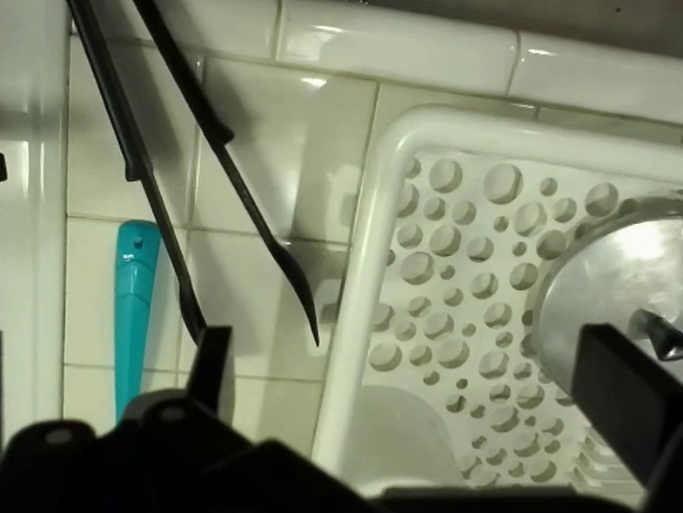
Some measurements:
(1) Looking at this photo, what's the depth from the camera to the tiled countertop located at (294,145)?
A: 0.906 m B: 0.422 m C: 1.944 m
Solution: B
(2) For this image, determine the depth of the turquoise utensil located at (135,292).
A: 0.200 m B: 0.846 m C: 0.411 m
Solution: C
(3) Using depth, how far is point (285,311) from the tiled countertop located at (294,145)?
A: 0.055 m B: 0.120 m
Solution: B
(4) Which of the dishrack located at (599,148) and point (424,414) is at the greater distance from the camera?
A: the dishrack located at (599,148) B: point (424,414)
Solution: B
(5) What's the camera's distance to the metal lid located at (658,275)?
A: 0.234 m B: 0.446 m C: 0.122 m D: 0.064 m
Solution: B
